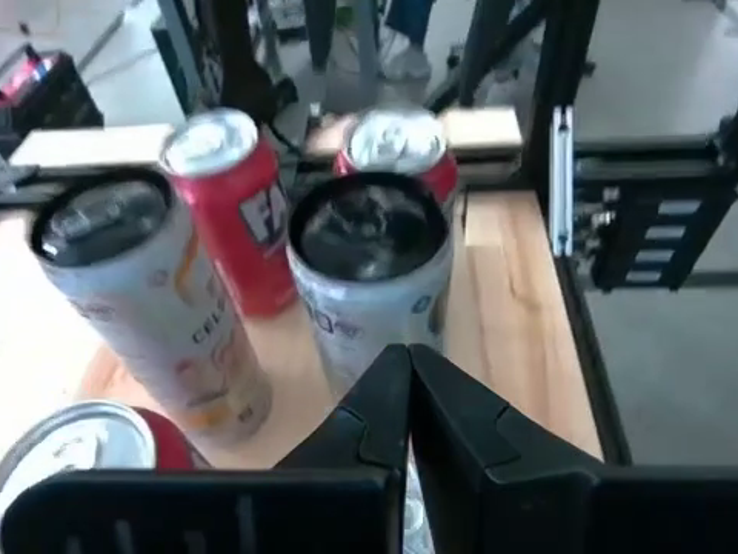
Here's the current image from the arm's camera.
1. Distance of pixel (646, 90) from the lens, in m? Answer in JSON.
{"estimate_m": 2.29}
2. How far from the camera would you say pixel (385, 333) is, in m? Answer in JSON.
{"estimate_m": 0.17}
3. Pixel (22, 417) closer than 1 meter to the lens? Answer in JSON.
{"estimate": true}
4. closest to cam between pixel (657, 74) and pixel (695, 340)? Answer in JSON.
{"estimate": "pixel (695, 340)"}
5. Farther one, pixel (146, 447) or pixel (660, 90)? Answer in JSON.
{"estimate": "pixel (660, 90)"}
6. Q: distance between pixel (646, 90) and pixel (22, 417), in m? Answer in JSON.
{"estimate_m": 2.62}
